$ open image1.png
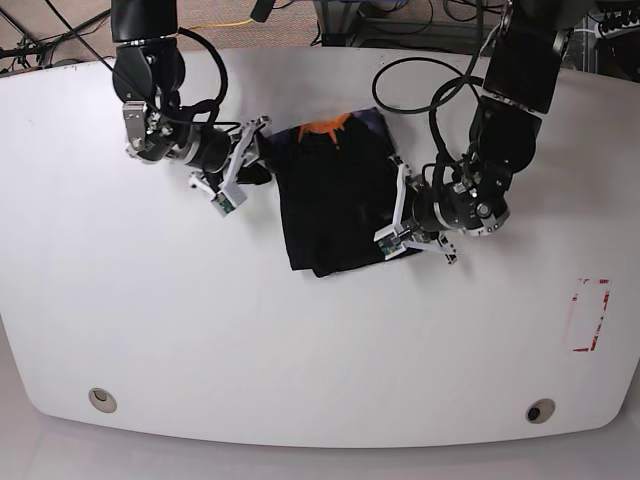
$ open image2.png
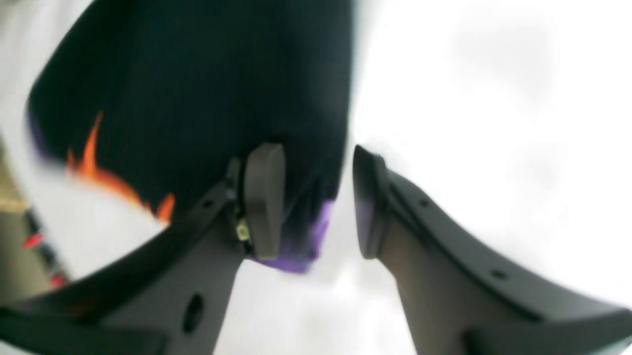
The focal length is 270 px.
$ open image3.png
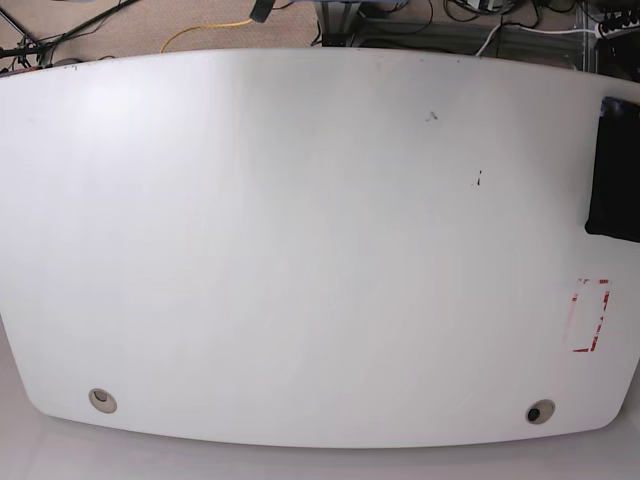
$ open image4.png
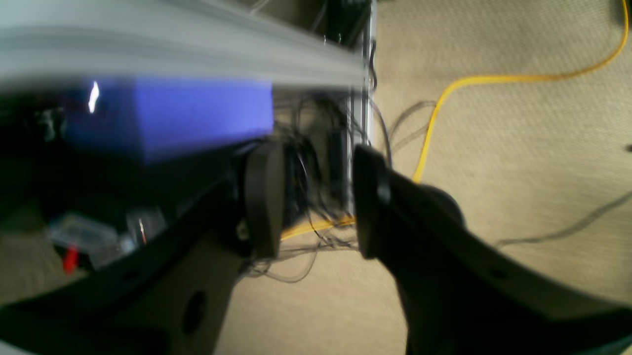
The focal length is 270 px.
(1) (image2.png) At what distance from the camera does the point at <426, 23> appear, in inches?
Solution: 6.2 inches
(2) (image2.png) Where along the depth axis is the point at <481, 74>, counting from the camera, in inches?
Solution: 5.9 inches
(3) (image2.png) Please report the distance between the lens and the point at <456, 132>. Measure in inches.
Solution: 6.0 inches
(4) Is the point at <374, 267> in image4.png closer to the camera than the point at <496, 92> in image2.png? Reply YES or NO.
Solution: NO
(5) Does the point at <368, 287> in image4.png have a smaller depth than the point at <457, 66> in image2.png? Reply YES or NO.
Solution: NO
